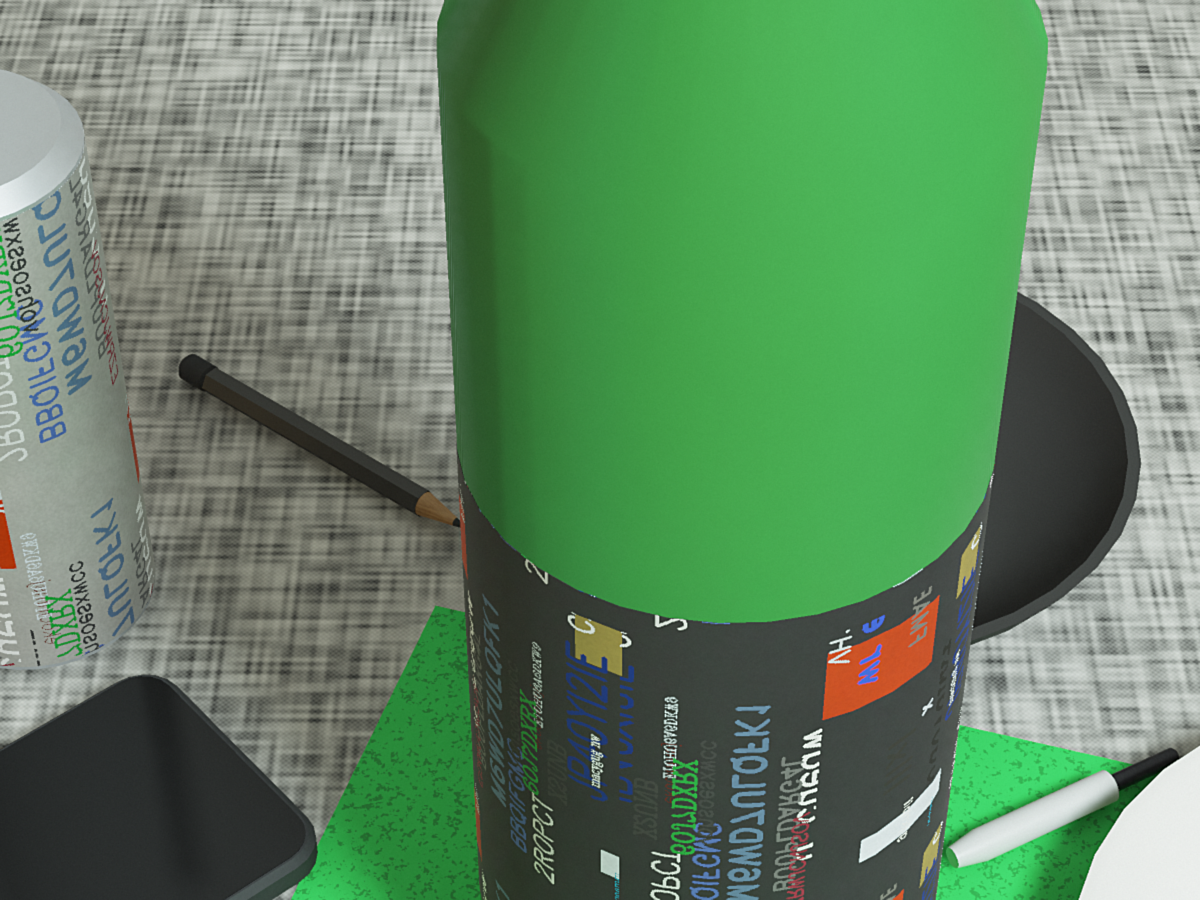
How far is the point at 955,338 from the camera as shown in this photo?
1.269 feet

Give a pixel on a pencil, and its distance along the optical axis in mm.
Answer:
[314,439], 659 mm

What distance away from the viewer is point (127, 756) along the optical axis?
58.2 centimetres

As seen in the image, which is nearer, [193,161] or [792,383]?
[792,383]

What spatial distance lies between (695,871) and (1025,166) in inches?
5.41

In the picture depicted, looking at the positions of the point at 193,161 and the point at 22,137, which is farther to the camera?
the point at 193,161

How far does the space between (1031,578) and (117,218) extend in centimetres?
27.5

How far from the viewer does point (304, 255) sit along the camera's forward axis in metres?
0.72

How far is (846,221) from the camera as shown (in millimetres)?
359

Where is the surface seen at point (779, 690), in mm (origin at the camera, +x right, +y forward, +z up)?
(28, 420, -38)

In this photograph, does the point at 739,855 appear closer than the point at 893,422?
No

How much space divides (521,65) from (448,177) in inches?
1.28

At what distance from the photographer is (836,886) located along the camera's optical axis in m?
0.46

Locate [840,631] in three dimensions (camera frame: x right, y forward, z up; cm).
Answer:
(3.7, 41.5, -2.8)

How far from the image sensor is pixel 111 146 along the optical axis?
757 mm

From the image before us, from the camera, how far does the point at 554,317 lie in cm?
38.0

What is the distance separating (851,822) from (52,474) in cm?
20.7

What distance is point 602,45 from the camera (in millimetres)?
356
